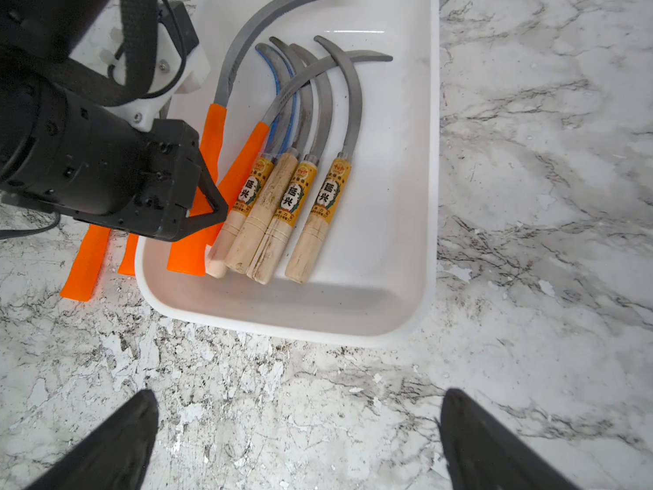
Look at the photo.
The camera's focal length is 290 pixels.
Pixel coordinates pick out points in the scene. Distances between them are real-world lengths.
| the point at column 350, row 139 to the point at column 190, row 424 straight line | 31 cm. |
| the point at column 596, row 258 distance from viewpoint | 30 cm. |
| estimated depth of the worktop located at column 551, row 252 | 30 cm. |
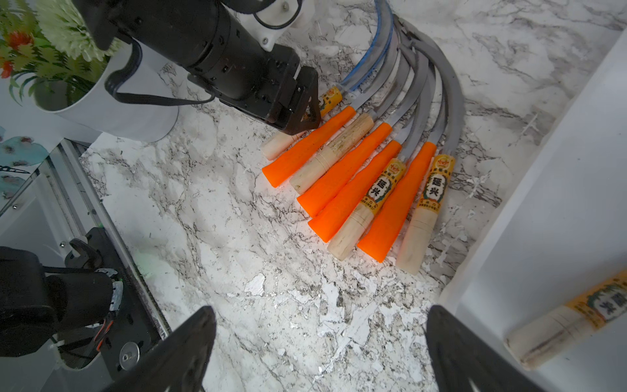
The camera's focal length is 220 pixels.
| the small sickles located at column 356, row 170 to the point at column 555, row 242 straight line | 21 cm. |
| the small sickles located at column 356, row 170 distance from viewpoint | 27 cm. |
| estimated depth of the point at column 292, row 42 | 35 cm. |
